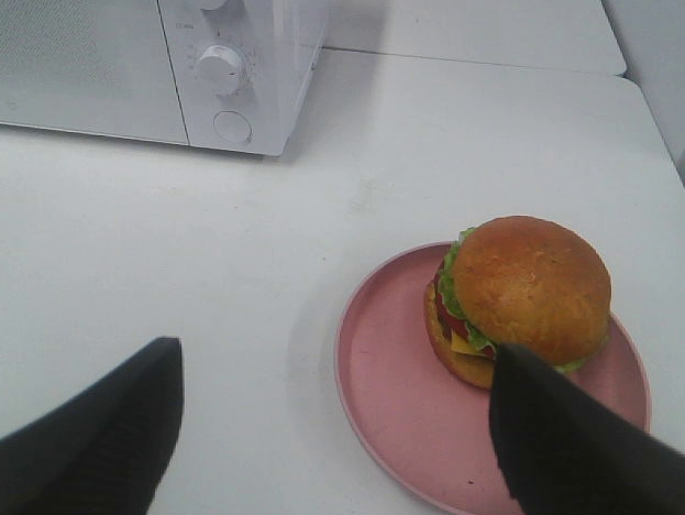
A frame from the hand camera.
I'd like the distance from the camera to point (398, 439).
35.5 cm
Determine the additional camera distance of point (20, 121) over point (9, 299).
11.2 cm
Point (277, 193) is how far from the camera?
51.5 cm
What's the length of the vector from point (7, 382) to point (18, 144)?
27.5 cm
